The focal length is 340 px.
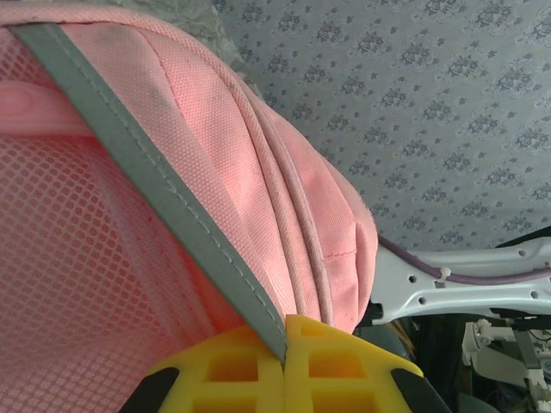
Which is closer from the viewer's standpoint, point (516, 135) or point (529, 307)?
point (529, 307)

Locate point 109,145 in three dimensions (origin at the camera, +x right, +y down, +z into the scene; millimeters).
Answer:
(-36, -13, 70)

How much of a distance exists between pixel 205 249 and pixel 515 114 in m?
0.70

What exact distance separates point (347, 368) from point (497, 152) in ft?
2.30

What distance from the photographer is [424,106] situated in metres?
0.66

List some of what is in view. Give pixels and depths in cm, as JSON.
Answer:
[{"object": "grey trim strip", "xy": [171, 206], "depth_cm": 6.9}]

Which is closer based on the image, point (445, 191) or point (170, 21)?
point (170, 21)

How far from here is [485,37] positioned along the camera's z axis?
555mm

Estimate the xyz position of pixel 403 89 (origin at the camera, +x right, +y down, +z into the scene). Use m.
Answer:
(0.244, -0.231, 0.662)

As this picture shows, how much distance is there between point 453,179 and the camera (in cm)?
69.9

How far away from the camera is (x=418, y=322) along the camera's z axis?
1.10 metres

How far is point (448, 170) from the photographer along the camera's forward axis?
0.69 m

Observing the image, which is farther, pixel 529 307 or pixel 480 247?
pixel 480 247

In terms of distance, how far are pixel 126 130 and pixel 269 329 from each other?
0.05 m

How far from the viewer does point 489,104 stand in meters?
0.60

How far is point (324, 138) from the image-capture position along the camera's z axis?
2.575ft

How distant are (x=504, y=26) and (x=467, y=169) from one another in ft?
0.84

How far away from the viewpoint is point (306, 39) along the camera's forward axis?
0.69 metres
